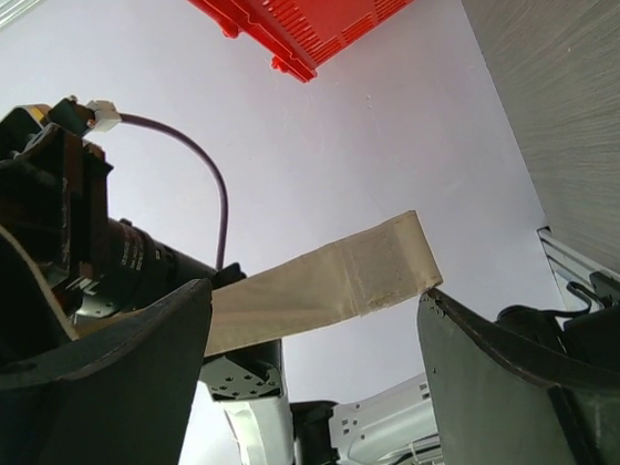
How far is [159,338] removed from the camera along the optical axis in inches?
4.08

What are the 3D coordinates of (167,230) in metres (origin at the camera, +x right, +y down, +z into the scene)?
(-0.266, -0.003, 0.817)

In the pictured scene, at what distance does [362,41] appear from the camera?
0.673 metres

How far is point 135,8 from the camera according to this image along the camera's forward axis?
0.745m

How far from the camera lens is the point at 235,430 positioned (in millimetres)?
400

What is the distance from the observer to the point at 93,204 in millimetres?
223

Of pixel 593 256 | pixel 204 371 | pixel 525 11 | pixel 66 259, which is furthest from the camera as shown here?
pixel 593 256

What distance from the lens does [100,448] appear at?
0.250 ft

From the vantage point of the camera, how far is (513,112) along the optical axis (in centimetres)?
55.8

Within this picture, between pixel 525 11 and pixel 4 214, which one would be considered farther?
pixel 525 11

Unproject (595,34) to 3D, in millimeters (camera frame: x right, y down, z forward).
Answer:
(196, -135, 293)

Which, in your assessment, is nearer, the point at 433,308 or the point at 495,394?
the point at 495,394

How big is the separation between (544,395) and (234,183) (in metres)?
0.729

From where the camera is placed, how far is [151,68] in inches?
29.86

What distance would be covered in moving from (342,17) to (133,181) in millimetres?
500

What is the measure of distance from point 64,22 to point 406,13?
1.958 ft

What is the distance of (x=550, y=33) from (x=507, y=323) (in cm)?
26.1
